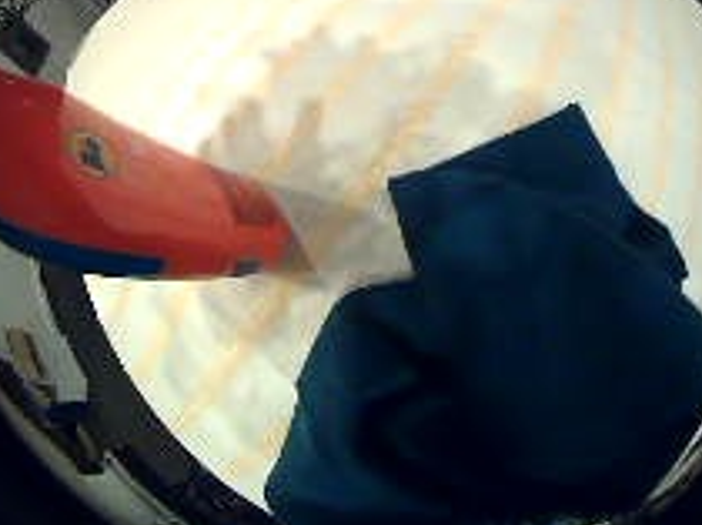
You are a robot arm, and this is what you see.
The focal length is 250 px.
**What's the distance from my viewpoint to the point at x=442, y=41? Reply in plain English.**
Approximately 14.1 centimetres.

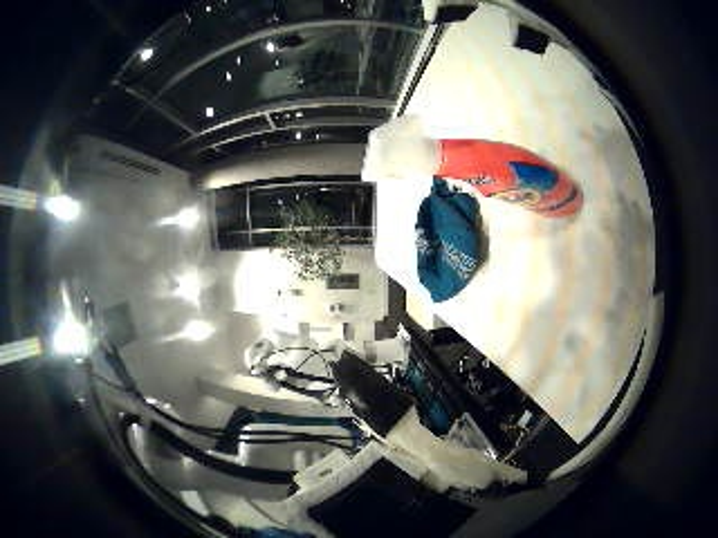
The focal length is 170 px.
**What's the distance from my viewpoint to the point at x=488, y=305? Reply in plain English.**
Approximately 30.7 centimetres.

